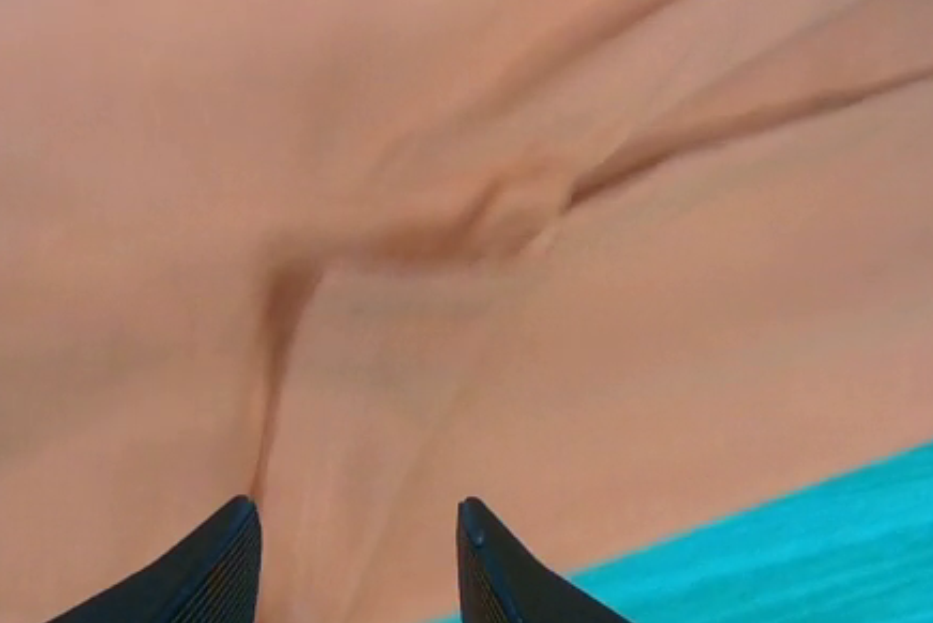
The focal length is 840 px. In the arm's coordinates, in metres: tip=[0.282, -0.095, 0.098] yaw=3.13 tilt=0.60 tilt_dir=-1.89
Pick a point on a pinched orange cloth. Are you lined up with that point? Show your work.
Pinched orange cloth: at (623, 213)
Going straight down, the gripper lands at: (304, 371)
Error right in the picture ≈ 0.090 m
Error up in the picture ≈ 0.041 m
Picture right, in the arm's axes = (cos(yaw), sin(yaw)) = (cos(3.13), sin(3.13)) = (-1.000, 0.012)
Picture up, in the arm's axes = (-sin(yaw), cos(yaw)) = (-0.012, -1.000)
Move = error right × picture right + error up × picture up = 0.090 × (-1.000, 0.012) + 0.041 × (-0.012, -1.000) = (-0.090, -0.040) m
Target = tip + move = (0.282, -0.095) + (-0.090, -0.040) = (0.192, -0.135) m
Length of the move = √((-0.090)² + (-0.040)²) = 0.098 m
Lined up (within 0.02 m)? 0.098 ≥ 0.02, so no
